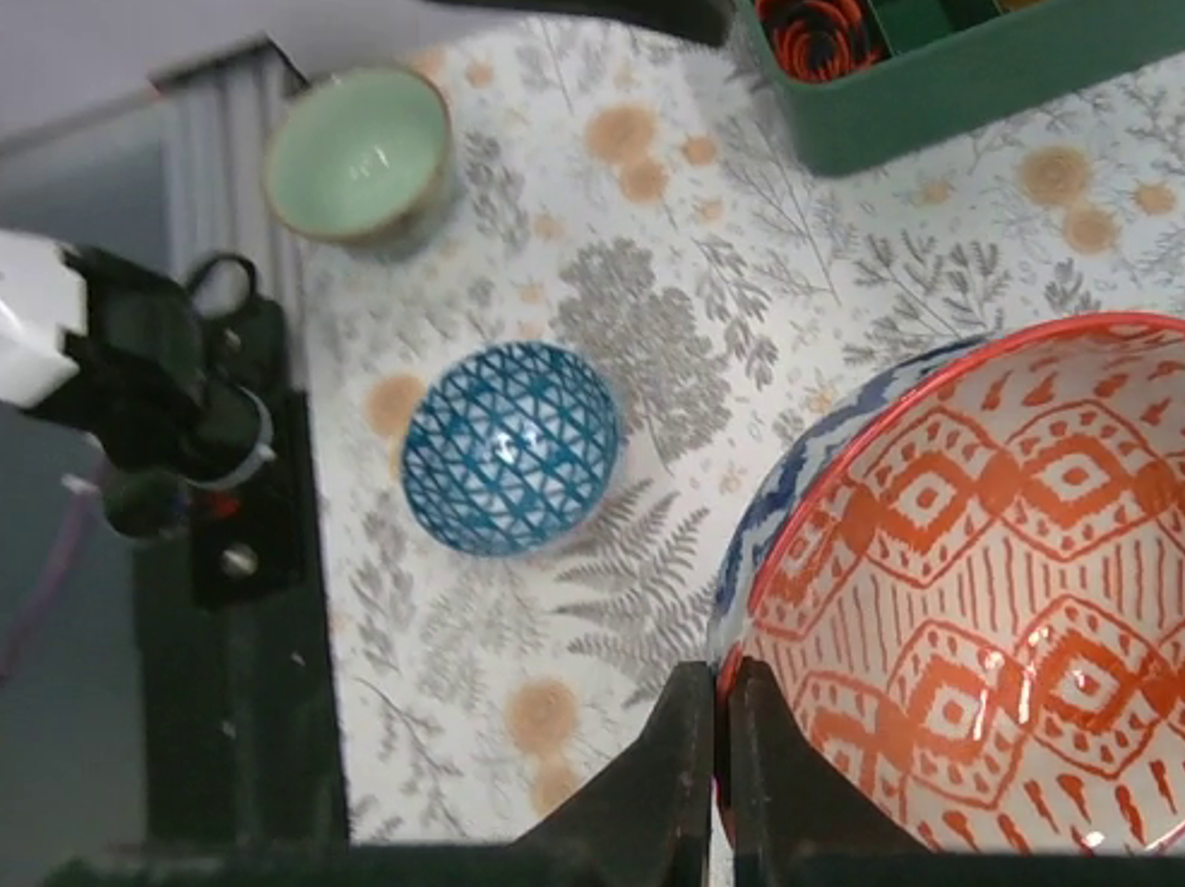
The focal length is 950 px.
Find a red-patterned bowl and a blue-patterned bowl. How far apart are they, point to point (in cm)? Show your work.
Red-patterned bowl: at (1032, 611), depth ≈ 19.1 cm
Blue-patterned bowl: at (513, 431), depth ≈ 52.8 cm
Offset across the image ≈ 20.2 cm
Depth offset = 52.8 − 19.1 = 33.7 cm
Straight-line distance = √(offset across the image² + depth offset²) = √(20.2² + 33.7²) = 39.3 cm
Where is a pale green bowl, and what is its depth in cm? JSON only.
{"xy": [359, 155], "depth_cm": 58.1}
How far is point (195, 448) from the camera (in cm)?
51.6
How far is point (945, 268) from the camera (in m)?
0.53
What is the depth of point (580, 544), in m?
0.52
